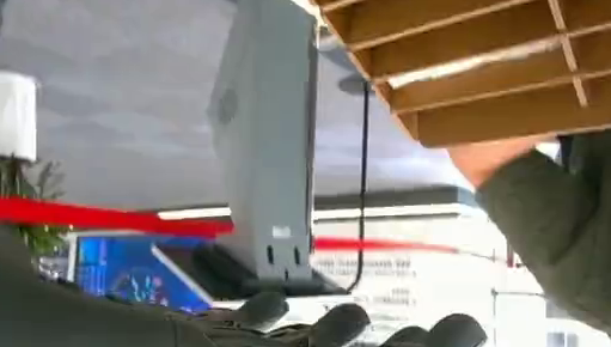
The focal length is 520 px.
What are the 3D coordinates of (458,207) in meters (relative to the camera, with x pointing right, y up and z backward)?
(1.734, -0.389, -5.773)

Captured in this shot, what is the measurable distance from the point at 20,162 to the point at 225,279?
2.048 m

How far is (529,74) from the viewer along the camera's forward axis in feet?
0.842

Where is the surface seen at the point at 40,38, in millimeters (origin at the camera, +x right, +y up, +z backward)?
(-1184, 598, -2401)

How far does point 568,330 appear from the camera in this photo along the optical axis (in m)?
5.408

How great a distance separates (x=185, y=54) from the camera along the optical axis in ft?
8.306

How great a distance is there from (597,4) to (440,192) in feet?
19.133

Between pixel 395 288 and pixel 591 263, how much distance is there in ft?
17.231

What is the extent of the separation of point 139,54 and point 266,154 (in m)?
1.392

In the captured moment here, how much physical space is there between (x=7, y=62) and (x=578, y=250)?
2814 mm

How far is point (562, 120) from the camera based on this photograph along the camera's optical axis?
0.267 metres

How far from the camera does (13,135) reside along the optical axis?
2.801 metres

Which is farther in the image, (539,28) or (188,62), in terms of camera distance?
(188,62)

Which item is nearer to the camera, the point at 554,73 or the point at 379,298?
the point at 554,73

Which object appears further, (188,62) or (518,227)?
(188,62)

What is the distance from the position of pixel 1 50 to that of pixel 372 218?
423.8 centimetres

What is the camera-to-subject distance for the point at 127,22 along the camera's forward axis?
2.235m

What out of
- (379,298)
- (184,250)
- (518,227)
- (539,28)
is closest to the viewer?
(539,28)

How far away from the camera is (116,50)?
98.38 inches

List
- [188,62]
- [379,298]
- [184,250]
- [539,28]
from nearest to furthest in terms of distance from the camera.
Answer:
[539,28], [184,250], [188,62], [379,298]

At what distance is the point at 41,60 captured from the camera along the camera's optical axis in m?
2.633

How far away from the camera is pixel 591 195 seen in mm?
741

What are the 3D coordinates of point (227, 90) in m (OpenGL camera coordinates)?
(-0.225, 0.241, -1.546)
